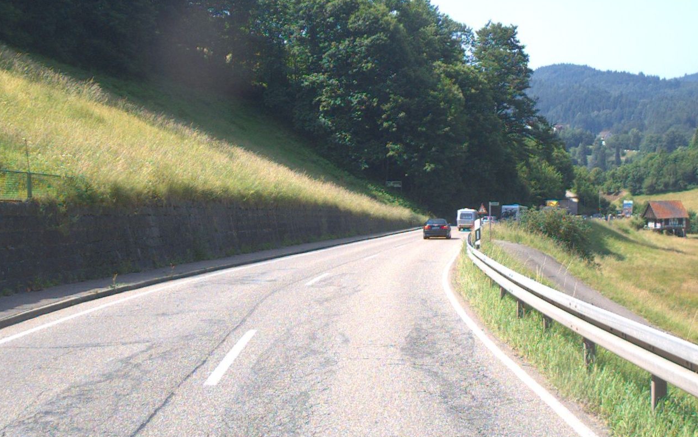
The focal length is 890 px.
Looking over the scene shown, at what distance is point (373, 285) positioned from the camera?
19301 millimetres

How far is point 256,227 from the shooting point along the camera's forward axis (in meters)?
38.3

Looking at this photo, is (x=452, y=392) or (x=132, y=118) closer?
(x=452, y=392)

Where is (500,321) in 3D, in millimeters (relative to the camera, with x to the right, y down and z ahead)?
(2155, 1387, 12563)

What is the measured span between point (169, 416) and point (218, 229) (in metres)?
25.8

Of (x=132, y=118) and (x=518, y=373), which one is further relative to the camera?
(x=132, y=118)

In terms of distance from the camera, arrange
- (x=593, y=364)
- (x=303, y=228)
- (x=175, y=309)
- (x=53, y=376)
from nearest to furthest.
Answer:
(x=593, y=364), (x=53, y=376), (x=175, y=309), (x=303, y=228)

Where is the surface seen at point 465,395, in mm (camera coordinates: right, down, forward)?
(1022, 1475, 7744)

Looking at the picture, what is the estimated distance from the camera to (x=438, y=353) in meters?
10.2

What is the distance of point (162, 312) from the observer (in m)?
14.6

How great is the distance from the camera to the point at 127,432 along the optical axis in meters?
6.45

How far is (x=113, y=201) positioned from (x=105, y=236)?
1135 millimetres

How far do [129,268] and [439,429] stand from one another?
18181 millimetres

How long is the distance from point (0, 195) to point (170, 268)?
8.76 meters

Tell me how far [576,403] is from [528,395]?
49cm

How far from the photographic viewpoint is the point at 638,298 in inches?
1667

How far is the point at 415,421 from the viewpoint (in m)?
6.76

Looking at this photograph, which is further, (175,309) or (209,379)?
(175,309)

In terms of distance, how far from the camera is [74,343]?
36.4ft

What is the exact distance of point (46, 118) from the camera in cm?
3058

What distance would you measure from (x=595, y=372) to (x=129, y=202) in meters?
18.7

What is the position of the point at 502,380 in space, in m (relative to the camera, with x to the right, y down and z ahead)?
(1.46, 1.47, 8.45)

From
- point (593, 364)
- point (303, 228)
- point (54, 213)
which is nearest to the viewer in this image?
point (593, 364)
